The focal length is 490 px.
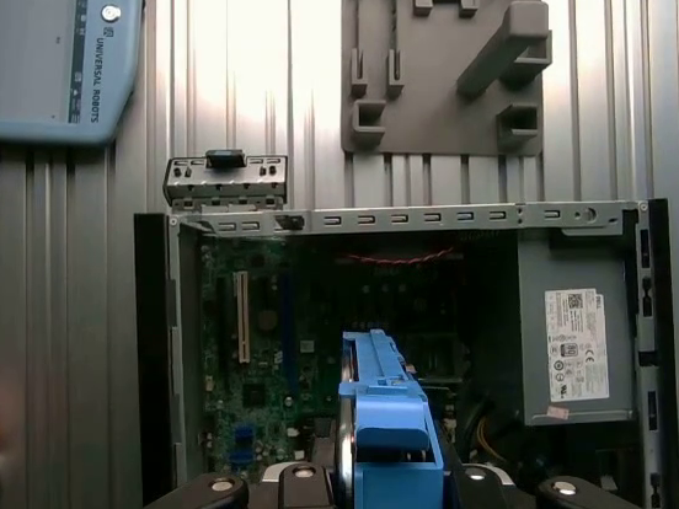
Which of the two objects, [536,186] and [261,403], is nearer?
[261,403]

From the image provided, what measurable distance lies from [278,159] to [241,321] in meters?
0.168

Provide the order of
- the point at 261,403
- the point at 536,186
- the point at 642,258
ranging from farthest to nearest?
the point at 536,186 → the point at 261,403 → the point at 642,258

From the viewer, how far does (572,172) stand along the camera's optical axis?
50.4cm

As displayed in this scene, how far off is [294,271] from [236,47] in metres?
0.235

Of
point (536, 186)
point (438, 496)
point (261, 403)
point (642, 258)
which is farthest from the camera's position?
point (536, 186)

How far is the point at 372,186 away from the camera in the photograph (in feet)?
1.620

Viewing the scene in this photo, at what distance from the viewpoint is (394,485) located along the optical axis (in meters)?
0.112

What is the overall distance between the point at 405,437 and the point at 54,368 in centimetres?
46.9

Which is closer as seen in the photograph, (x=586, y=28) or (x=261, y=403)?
(x=261, y=403)

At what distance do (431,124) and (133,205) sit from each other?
30.9cm

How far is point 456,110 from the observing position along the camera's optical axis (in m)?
0.493

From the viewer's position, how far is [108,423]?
47.7cm

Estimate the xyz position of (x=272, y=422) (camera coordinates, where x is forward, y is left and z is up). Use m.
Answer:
(0.467, 0.064, -0.161)

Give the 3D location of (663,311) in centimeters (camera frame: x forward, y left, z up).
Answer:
(33.1, -22.3, -3.9)

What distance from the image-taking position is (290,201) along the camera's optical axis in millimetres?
489

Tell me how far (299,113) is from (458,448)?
0.365 meters

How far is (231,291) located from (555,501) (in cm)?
39.0

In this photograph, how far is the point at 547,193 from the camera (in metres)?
0.502

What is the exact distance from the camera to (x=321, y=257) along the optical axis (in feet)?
1.547

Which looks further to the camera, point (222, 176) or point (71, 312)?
point (71, 312)

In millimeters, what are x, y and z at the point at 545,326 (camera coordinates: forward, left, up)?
(339, -144, -50)

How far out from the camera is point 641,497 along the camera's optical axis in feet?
1.108
